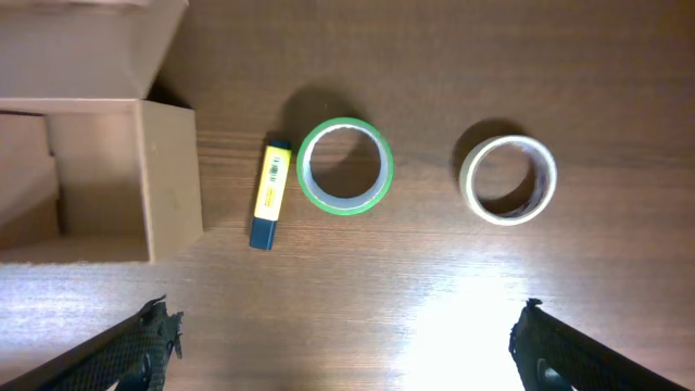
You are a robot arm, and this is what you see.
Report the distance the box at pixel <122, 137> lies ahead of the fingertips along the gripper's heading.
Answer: about 0.289 m
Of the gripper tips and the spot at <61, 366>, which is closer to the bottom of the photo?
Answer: the spot at <61, 366>
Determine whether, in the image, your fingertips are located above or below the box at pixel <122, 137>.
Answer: below
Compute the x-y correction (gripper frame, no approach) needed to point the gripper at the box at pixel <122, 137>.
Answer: left 0.238 m, down 0.028 m
